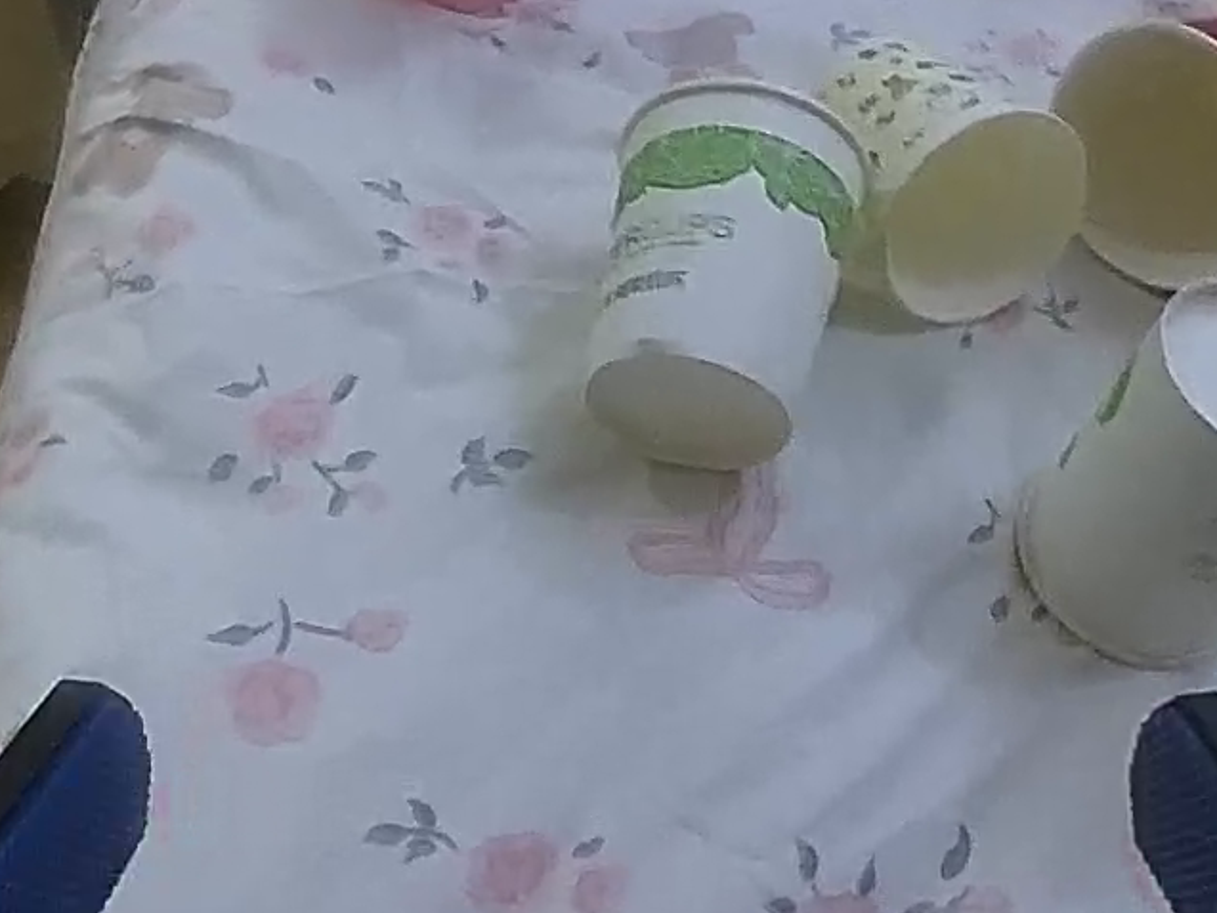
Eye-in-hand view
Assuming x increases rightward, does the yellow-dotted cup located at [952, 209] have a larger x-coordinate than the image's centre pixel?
yes
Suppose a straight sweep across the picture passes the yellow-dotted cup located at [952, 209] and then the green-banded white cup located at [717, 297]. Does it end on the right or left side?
left
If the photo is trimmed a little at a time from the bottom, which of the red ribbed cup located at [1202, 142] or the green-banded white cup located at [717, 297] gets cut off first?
the green-banded white cup
